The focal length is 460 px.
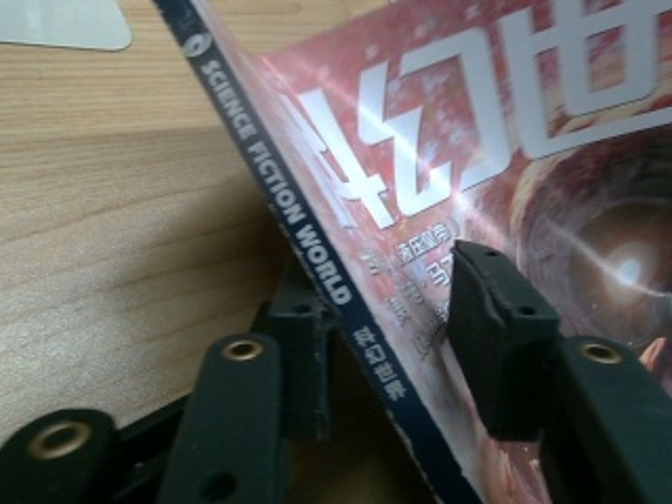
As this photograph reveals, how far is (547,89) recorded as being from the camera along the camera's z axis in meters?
0.126

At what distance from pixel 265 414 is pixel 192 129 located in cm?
11.7

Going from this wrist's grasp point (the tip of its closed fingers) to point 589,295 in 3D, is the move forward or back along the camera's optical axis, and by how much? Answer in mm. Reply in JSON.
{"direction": "forward", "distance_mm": 26}

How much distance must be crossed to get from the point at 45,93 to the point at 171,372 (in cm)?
8.8

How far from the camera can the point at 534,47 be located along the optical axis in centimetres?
12.3

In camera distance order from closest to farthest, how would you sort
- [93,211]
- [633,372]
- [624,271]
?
[633,372]
[93,211]
[624,271]

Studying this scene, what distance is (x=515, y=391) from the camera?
7.6 cm

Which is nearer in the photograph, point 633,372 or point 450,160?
point 633,372

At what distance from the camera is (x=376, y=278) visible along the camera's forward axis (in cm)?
8.8

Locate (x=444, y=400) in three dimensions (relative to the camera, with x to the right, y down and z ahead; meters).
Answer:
(0.020, 0.027, 0.082)

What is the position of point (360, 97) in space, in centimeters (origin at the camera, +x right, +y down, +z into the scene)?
(0.6, -3.9, 11.6)

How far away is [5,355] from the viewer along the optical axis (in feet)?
0.304

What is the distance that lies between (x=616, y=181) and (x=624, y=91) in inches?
1.01

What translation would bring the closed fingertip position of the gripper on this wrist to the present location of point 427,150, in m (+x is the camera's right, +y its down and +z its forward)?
(0.011, -0.035, 0.007)

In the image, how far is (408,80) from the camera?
0.372 feet

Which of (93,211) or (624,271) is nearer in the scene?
(93,211)

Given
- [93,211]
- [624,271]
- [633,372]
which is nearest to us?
[633,372]

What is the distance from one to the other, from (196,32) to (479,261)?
0.214 feet

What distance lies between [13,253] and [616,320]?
170mm

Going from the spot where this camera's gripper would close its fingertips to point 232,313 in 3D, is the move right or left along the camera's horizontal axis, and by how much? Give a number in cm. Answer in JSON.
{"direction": "left", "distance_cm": 4.0}

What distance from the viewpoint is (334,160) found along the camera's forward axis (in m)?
0.112

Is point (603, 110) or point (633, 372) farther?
point (603, 110)

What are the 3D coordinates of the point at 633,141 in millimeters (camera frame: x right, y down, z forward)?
(86, -32, 128)

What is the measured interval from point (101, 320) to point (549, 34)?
135 mm

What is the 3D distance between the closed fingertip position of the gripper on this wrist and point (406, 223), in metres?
0.016

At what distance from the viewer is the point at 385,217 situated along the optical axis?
0.377ft

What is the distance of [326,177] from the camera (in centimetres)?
9.6
